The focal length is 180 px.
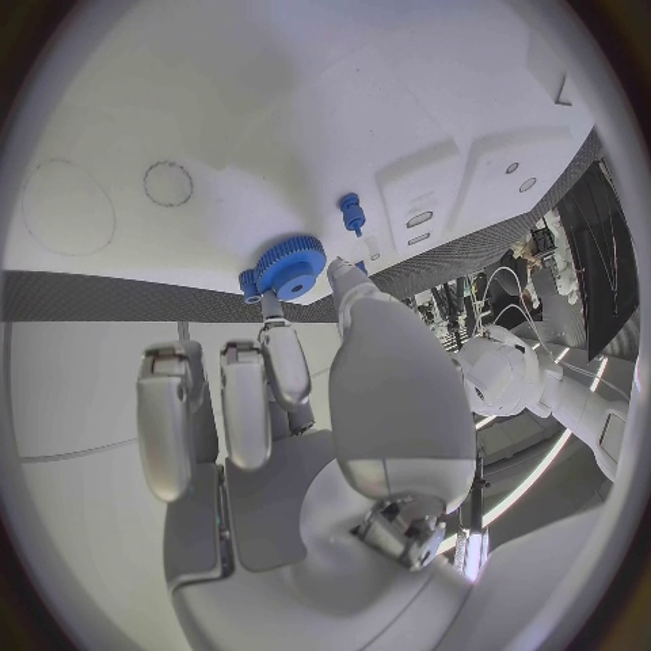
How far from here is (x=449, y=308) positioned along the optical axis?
2.103 ft

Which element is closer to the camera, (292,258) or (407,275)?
(292,258)

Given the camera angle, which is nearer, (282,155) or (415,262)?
(282,155)

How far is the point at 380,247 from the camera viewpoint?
18.7 centimetres

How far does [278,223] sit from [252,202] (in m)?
0.026

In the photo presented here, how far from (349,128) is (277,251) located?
3.43 inches

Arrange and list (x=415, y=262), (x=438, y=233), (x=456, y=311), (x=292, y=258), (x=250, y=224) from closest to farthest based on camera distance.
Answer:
(x=250, y=224) < (x=292, y=258) < (x=438, y=233) < (x=415, y=262) < (x=456, y=311)

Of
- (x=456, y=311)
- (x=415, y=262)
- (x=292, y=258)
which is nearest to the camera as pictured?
(x=292, y=258)

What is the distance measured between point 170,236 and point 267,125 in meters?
0.079

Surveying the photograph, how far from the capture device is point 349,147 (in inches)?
2.86

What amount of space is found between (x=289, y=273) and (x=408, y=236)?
119 millimetres

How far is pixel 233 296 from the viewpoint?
21.3 cm

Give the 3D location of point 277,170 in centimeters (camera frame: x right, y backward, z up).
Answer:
(-2.1, -7.7, 6.1)

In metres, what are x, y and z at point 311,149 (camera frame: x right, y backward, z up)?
(-0.004, -0.071, 0.066)

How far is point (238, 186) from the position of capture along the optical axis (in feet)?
0.252

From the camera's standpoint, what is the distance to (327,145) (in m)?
0.071

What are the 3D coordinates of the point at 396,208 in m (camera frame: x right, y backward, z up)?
(0.057, -0.117, 0.069)

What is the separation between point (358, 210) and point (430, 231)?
10.4 centimetres

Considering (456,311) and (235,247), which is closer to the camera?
(235,247)

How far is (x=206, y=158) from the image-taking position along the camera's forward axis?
0.056 meters

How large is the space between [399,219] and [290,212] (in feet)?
0.283

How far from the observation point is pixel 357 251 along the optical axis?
0.185 metres

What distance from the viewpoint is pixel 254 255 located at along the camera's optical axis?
13.9cm
